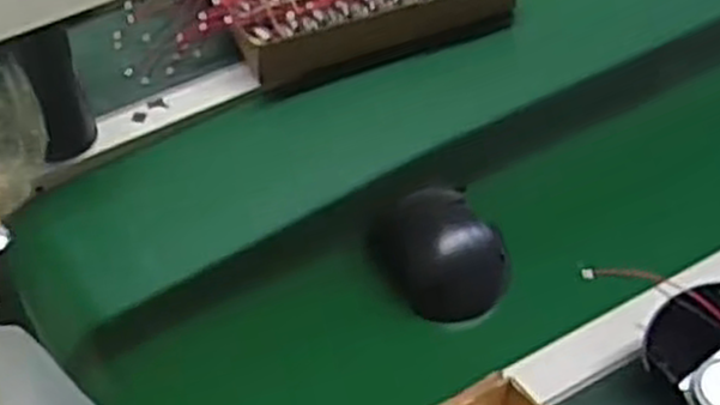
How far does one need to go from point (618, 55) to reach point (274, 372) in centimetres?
57.9

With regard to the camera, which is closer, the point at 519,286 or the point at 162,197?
the point at 162,197

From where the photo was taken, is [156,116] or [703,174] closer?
[156,116]

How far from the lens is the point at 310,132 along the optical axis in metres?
1.033

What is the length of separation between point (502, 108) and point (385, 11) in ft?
0.670

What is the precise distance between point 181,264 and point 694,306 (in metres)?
0.500

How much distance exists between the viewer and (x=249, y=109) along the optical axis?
3.256 ft

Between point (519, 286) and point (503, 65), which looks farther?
point (519, 286)

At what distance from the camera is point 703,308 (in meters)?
0.704

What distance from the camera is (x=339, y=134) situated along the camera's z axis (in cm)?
105.0

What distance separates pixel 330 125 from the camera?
1044 millimetres

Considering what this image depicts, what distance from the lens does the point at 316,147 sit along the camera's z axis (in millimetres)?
1039

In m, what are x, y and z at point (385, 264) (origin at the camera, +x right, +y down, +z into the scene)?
(0.021, 0.052, 0.804)

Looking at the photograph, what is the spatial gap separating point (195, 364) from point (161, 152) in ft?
0.805

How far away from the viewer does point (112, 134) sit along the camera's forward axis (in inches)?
37.46

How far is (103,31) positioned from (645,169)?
0.674 metres

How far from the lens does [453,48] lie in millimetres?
1088

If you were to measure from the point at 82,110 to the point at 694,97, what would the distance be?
2.394 feet

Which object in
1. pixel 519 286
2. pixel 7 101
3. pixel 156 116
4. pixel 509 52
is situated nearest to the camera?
pixel 7 101

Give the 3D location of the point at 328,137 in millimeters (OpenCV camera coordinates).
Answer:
(-35, -71, 1044)

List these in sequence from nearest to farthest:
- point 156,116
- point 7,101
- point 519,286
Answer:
1. point 7,101
2. point 156,116
3. point 519,286

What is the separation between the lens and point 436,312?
2.635 feet

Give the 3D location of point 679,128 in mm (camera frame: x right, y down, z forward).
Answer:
(388, -90, 1198)
